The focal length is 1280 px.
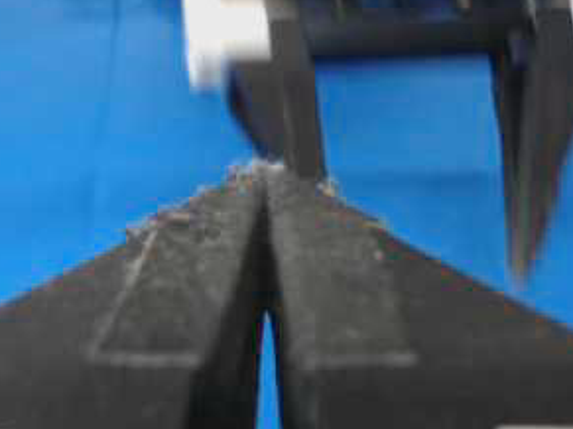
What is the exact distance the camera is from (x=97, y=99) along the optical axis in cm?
67.9

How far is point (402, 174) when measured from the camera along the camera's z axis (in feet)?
2.07

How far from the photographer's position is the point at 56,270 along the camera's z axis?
569 mm

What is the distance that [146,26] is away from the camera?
0.74 meters

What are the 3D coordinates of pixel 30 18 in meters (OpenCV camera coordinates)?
(-0.150, -0.115, 0.747)

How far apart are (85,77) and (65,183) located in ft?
0.32

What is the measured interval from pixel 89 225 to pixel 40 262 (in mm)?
33

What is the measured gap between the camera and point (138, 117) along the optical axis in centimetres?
66.7

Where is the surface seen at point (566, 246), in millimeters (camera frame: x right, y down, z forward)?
(128, 15, 587)

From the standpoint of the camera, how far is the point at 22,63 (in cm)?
70.7

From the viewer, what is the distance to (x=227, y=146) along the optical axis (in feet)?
2.12

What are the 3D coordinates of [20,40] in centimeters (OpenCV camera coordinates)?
(-15.2, -9.9, 72.6)

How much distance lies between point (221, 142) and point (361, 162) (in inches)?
2.83

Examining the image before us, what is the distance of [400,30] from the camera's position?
0.34 m

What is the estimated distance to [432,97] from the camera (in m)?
0.69
